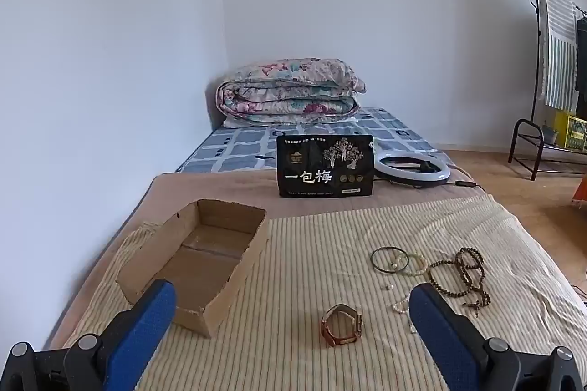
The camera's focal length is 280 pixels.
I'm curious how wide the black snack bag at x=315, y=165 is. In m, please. 0.150 meters
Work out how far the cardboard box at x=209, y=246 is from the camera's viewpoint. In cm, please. 51.9 centimeters
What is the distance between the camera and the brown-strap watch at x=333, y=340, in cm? 32.9 centimeters
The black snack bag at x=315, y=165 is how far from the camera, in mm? 666 millimeters
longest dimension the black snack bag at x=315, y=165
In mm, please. 235 millimeters
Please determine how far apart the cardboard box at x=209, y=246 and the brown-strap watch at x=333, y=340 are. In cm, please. 29.9 centimeters
